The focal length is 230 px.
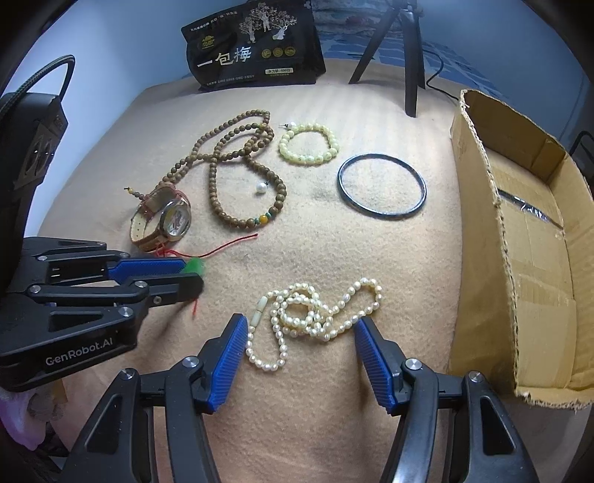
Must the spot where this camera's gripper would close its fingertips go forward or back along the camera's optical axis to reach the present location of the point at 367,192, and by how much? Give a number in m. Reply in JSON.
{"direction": "forward", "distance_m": 0.033}

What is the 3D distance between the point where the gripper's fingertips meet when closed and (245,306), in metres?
0.034

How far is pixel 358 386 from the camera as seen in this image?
10.6 cm

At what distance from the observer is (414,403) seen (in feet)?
0.178

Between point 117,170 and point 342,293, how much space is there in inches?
13.94

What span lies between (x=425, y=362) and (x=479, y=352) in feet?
0.132

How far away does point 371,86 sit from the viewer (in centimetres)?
25.9

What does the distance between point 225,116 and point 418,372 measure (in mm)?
327

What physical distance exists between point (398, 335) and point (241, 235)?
12.1cm

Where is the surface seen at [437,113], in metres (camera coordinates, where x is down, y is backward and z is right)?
(-0.194, -0.218, 0.187)

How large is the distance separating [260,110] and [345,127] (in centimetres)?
10.9

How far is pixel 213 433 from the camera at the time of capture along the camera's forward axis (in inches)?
3.96

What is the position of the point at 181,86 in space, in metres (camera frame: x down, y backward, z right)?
(-0.407, -0.373, -0.279)

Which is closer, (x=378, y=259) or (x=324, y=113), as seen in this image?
(x=378, y=259)

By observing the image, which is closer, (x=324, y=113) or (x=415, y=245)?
(x=415, y=245)

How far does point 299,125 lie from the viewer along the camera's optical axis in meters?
0.210

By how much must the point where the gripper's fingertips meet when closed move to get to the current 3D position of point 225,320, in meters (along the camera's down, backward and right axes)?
(0.001, -0.003, -0.046)

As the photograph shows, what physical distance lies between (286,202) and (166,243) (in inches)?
3.96

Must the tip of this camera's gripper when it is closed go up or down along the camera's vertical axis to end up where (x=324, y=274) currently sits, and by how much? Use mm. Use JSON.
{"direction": "up", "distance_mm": 27}

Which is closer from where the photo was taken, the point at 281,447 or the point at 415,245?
the point at 281,447

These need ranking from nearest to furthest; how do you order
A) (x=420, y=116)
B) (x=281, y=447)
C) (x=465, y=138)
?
(x=281, y=447) < (x=465, y=138) < (x=420, y=116)

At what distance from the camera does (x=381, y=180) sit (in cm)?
16.6

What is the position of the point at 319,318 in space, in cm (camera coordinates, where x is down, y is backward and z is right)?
(3.4, -12.5, 1.2)

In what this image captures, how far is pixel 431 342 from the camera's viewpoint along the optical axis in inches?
4.34

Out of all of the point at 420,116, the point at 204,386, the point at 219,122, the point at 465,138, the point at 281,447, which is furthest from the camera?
the point at 219,122

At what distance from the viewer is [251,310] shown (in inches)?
5.22

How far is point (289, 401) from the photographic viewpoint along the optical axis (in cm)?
10.7
